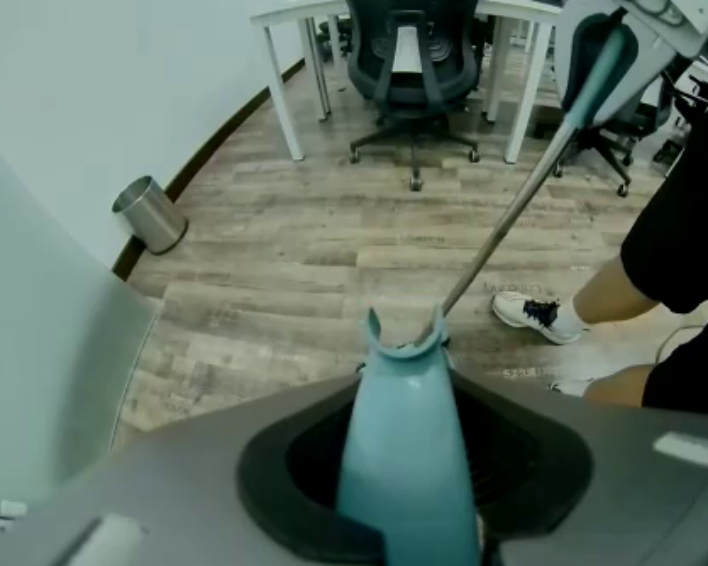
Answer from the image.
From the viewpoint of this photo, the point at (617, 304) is 32.4 cm away.
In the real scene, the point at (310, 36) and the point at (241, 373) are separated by 170.6 cm, point to point.
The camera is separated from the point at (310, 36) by 108.4 cm.
